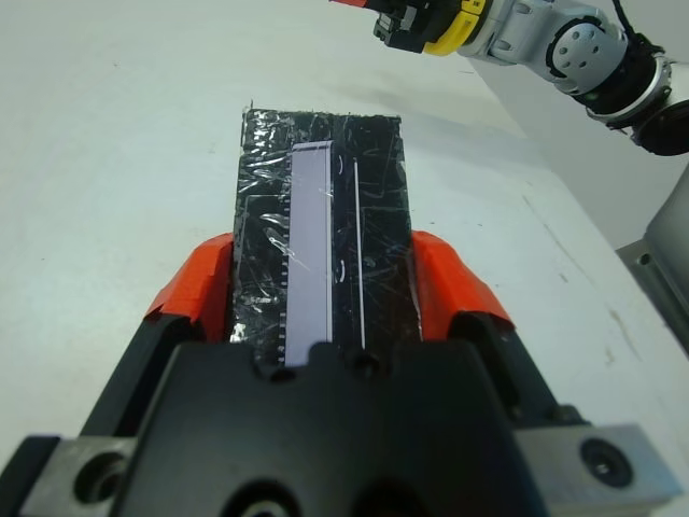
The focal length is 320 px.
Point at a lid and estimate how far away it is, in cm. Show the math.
Location: (320, 243)
Endpoints: (236, 236), (410, 242)
Span in pixels = √((410 - 236)² + (242 - 236)²) = 174 px
Physical span ≈ 6.0 cm
Depth = focal length × physical span / span in pixels = 320 × 6.0 / 174 = 11.0 cm
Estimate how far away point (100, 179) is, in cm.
16.3
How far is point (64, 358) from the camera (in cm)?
11.1
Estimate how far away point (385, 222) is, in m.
0.115
